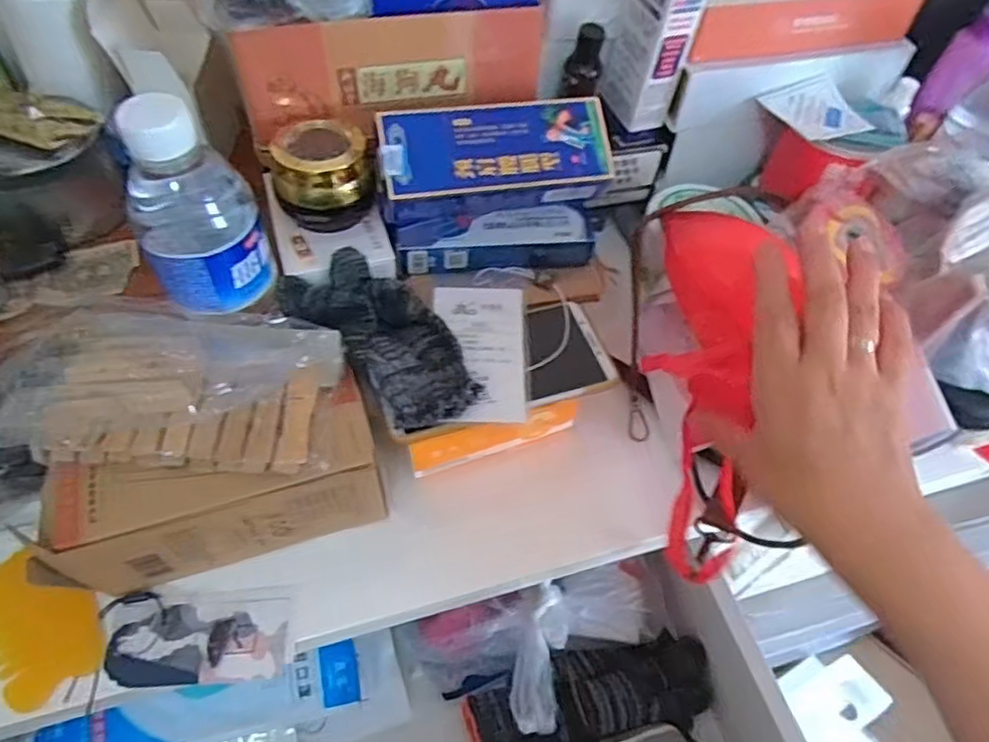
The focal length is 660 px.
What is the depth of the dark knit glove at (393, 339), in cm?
40.8
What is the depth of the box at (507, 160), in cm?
44.7
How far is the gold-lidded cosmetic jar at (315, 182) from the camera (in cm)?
44.1
